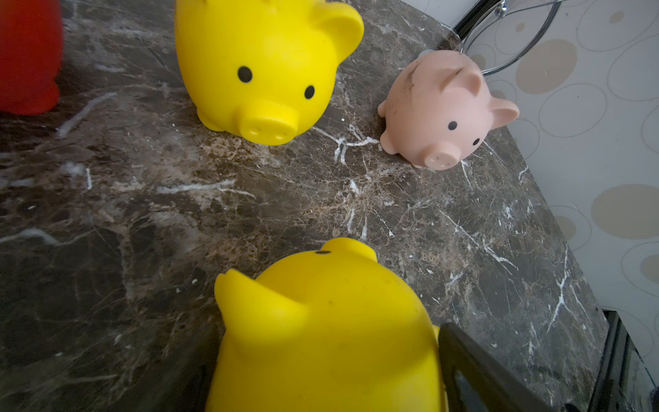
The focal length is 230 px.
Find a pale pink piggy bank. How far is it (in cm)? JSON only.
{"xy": [440, 109], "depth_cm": 21.1}
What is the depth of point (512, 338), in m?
0.283
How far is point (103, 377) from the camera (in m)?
0.110
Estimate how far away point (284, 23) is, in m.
0.115
